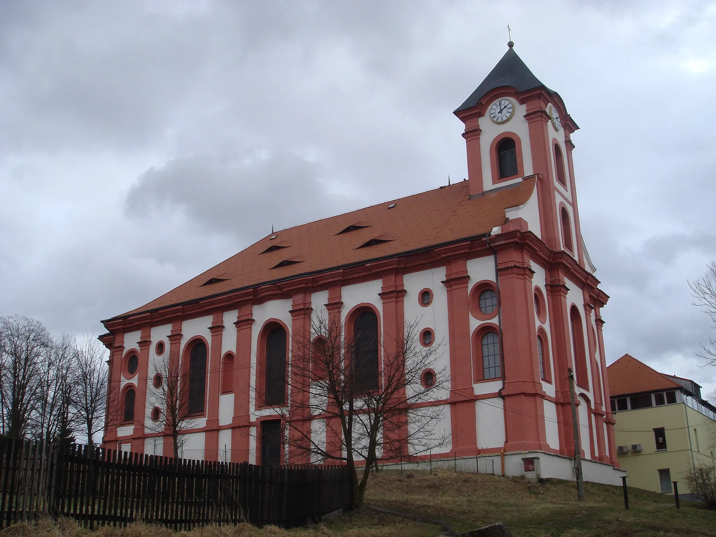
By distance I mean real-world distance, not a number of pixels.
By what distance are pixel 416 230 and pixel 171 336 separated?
1564 cm

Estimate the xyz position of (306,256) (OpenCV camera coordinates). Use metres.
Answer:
(-2.89, -0.67, 43.22)

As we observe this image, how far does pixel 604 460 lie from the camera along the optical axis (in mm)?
37469

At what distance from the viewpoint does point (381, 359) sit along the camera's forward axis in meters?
34.9

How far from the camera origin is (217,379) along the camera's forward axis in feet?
136

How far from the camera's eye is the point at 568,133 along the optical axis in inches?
1687

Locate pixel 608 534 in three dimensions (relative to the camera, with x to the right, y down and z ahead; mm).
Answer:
(6105, 6480, 18922)

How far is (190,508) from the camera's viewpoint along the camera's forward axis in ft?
53.3

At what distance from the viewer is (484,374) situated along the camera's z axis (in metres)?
33.3

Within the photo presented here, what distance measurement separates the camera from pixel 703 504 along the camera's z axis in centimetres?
2656

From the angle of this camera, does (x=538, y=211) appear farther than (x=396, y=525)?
Yes

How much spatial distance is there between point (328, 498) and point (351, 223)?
85.1 ft

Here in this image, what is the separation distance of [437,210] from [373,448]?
20.5 m

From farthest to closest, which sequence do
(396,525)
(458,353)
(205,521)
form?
(458,353) > (396,525) > (205,521)

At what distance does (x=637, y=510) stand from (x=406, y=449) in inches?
398

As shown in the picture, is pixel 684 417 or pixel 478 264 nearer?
pixel 478 264

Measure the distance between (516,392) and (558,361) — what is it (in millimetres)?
4632

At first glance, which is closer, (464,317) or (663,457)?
(464,317)

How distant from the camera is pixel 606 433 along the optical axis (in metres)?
38.8

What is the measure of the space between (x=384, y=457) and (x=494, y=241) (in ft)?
39.5

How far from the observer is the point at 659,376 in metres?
51.0

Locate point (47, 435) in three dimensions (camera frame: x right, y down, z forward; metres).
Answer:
(-15.27, 8.20, 38.16)

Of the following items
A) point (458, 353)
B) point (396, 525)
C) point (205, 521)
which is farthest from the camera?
point (458, 353)
